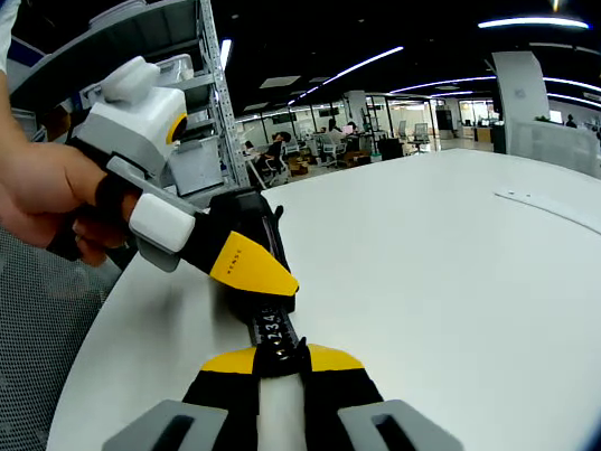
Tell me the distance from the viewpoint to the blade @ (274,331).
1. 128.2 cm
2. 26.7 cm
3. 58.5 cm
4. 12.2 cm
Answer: 4. 12.2 cm
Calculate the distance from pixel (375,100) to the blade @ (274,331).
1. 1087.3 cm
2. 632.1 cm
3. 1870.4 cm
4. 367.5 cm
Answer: 2. 632.1 cm
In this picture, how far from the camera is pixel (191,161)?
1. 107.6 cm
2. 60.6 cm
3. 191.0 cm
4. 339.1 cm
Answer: 1. 107.6 cm
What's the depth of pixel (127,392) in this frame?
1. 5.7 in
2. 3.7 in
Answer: 2. 3.7 in
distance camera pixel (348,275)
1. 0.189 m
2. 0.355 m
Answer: 1. 0.189 m
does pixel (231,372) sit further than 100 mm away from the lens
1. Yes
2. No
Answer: 2. No
